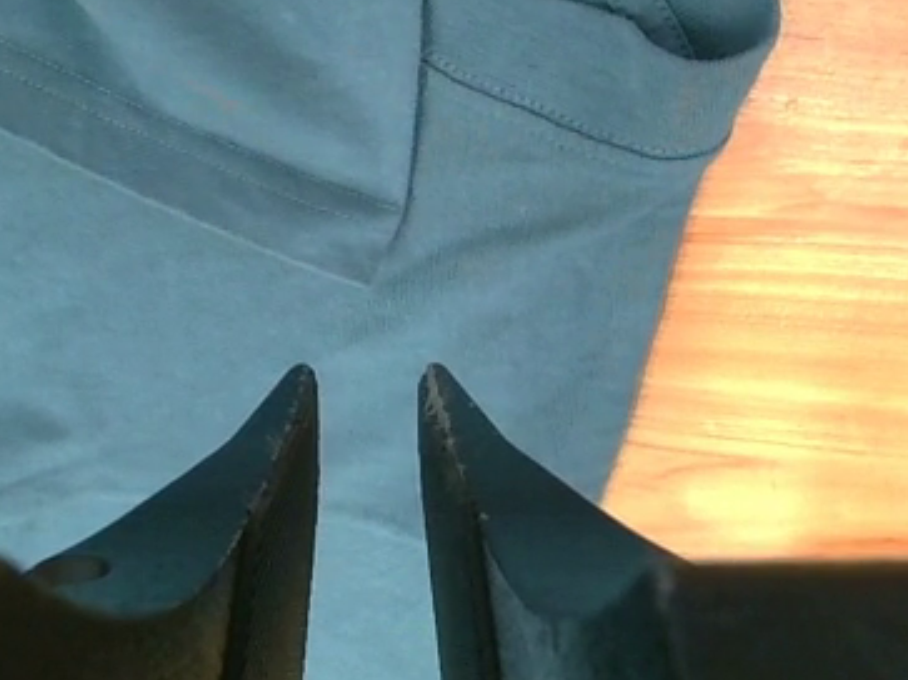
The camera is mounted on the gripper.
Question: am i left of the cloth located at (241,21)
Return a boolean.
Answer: False

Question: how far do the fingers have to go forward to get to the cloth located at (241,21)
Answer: 0.110 m

